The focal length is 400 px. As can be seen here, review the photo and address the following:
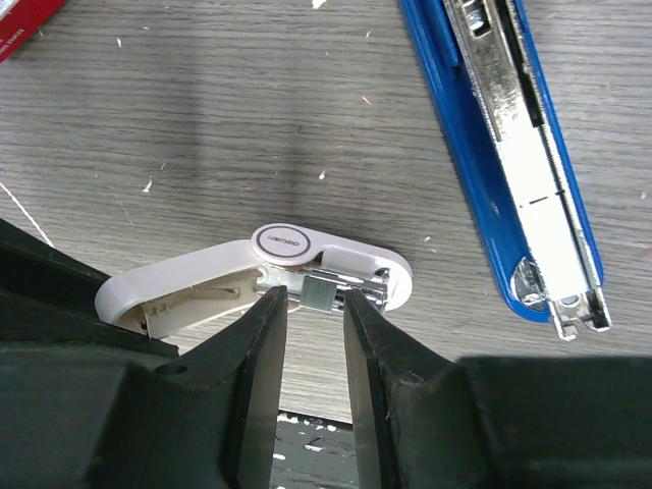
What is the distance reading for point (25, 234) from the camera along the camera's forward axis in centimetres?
11.6

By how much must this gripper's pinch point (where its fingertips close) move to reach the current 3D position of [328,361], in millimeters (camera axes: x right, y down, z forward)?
(6, 37, 46)

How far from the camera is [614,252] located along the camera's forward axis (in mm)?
151

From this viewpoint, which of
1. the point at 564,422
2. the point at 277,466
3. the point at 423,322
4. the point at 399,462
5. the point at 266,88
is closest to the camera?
the point at 564,422

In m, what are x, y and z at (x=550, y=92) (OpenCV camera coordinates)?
(0.078, -0.054, 0.135)

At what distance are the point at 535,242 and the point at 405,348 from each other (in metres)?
0.066

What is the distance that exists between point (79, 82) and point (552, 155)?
18.0 cm

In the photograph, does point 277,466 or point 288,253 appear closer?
point 288,253

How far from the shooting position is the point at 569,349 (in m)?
0.169

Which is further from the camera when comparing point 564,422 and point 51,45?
point 51,45

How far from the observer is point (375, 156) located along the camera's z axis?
154 millimetres

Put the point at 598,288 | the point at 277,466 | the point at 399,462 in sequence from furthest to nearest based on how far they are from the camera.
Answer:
the point at 277,466 > the point at 598,288 > the point at 399,462

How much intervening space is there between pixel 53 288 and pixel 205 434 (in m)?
0.091

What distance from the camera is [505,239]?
14.9cm

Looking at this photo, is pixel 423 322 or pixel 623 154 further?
pixel 423 322

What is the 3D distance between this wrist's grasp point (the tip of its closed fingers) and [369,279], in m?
0.025

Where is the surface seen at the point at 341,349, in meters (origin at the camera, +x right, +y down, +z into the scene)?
(0.010, 0.048, 0.191)

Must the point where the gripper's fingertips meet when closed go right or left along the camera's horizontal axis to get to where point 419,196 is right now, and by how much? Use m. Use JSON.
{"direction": "right", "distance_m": 0.041}

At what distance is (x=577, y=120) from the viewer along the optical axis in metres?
0.137

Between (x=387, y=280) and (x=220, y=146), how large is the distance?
3.46 inches

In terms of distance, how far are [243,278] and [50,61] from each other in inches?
4.80

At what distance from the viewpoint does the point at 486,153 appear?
0.137 m

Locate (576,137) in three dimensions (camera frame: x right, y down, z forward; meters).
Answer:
(0.089, -0.039, 0.139)

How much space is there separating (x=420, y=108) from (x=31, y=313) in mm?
135

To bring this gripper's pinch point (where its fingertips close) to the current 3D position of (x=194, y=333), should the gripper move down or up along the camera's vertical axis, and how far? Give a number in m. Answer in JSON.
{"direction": "down", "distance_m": 0.026}

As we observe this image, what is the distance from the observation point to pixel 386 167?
15.5 centimetres

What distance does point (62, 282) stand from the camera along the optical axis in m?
0.120
